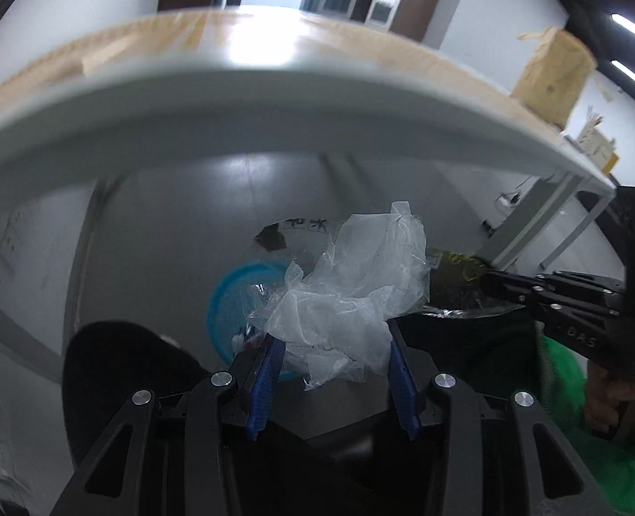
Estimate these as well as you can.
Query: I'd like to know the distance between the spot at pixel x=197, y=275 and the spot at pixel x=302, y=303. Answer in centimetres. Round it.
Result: 82cm.
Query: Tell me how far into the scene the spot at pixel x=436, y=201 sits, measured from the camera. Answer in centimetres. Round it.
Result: 140cm.
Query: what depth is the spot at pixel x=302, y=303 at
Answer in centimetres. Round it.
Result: 11cm.
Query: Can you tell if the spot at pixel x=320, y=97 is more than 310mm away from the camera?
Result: No.
